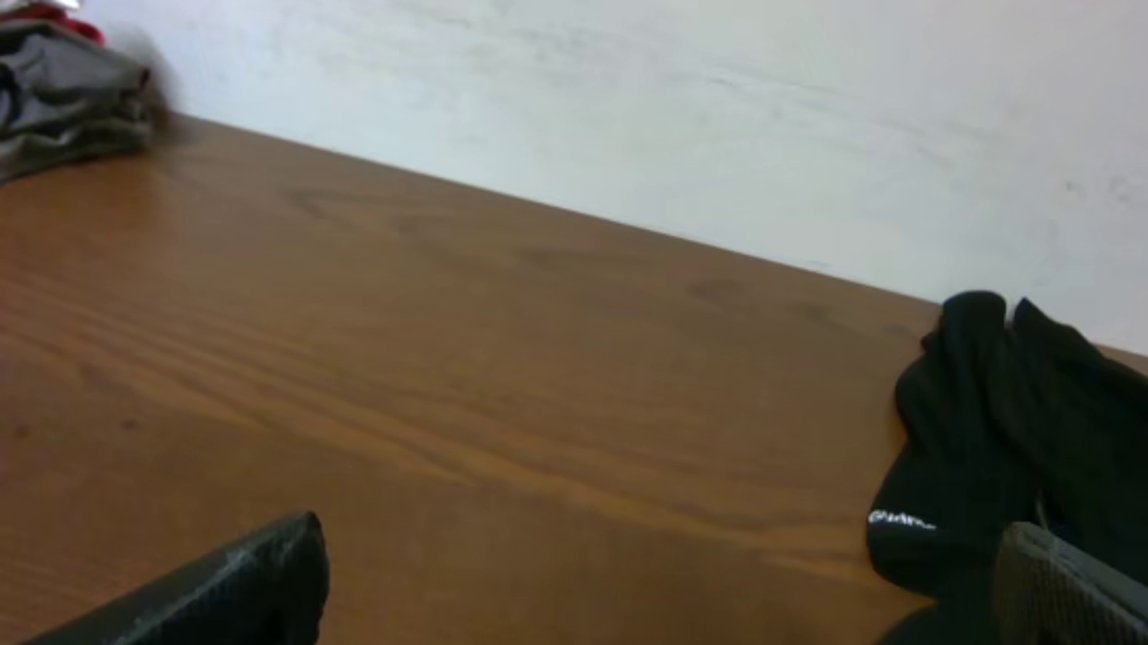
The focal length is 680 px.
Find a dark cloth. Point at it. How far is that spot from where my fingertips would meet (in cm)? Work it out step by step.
Where the fingertips would meet: pixel (658, 573), depth ≈ 9.5 cm
Dark cloth: pixel (74, 117), depth ≈ 48.6 cm
Forward = object depth - fingertip depth = 48.6 - 9.5 = 39.1 cm
Right of the fingertips ≈ -42.4 cm
Down from the fingertips ≈ -18.5 cm
Total distance = √(forward² + right² + down²) = √(39.1² + (-42.4)² + (-18.5)²) = 60.6 cm
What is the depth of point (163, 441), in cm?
30.5
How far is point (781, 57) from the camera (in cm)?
53.7
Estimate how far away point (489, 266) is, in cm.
50.7
